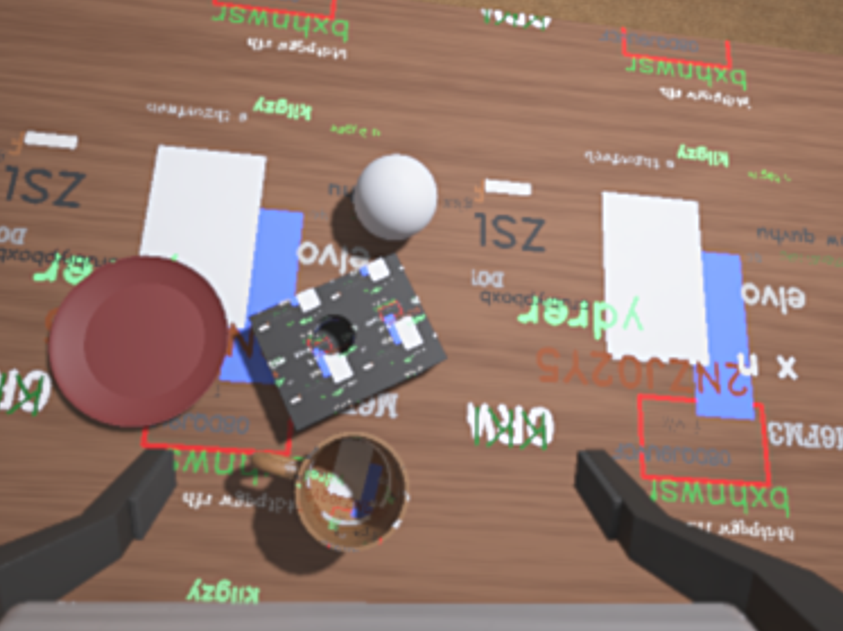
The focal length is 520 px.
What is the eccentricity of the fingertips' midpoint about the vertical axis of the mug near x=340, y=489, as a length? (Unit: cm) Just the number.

3.3

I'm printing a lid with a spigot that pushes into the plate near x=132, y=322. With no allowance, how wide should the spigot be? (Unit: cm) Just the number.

13.0

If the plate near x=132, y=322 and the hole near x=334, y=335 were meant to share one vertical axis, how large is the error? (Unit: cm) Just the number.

14.7

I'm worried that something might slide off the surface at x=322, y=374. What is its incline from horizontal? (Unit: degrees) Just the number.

0

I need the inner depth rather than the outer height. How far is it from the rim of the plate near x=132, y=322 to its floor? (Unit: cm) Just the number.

1.0

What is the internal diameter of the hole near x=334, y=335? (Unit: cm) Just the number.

3.3

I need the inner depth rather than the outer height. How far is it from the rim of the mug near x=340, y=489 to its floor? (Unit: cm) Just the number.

6.6

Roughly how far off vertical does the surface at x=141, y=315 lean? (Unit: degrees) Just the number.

90

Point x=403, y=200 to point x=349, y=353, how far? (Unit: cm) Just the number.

12.2

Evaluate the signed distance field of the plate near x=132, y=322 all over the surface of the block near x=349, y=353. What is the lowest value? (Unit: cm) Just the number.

1.7

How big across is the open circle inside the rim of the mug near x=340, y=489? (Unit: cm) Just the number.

6.8

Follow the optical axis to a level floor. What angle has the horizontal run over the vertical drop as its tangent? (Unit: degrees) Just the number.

15

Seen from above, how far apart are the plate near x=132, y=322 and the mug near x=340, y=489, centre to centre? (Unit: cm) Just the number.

19.2

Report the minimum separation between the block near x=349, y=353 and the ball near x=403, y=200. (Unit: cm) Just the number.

1.2

